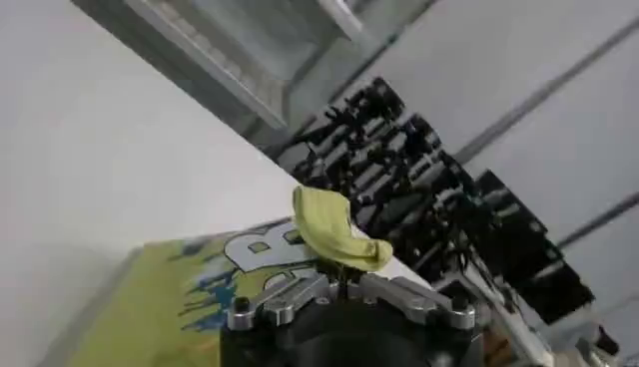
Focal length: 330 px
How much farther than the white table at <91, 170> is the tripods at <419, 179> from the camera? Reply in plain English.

Looks like 4.5ft.

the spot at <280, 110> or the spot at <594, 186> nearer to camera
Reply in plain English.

The spot at <280, 110> is nearer the lens.

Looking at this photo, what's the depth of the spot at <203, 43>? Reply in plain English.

That's 3.2ft.

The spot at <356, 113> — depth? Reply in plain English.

Roughly 4.2ft.

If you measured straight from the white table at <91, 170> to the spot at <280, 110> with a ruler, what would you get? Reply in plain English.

My estimate is 2.8ft.

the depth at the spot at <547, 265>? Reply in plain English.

Looks like 5.5ft.

